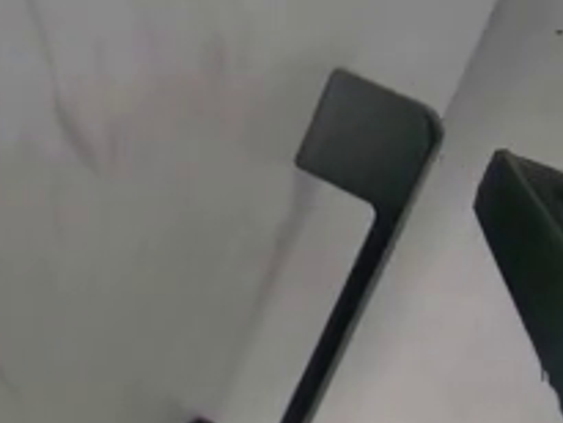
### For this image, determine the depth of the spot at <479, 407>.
approximately 61.5 cm

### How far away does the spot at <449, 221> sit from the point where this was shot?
approximately 61.7 cm

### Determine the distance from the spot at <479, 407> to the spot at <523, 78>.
approximately 21.0 cm

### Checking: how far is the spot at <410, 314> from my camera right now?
approximately 62.7 cm

